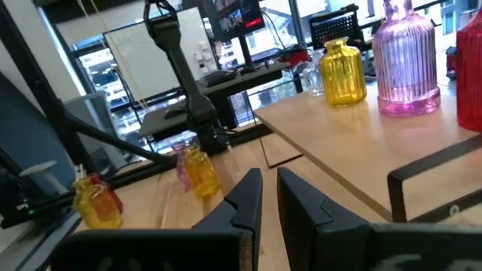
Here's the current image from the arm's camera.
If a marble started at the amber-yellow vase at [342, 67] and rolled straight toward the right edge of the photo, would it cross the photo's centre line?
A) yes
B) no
B
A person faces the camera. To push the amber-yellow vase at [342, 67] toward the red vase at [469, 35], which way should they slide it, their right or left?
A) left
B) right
A
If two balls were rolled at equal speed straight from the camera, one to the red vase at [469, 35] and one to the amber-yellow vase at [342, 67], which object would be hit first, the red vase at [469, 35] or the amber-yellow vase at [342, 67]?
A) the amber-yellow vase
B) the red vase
B
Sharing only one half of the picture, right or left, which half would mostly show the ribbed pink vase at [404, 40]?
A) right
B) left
A
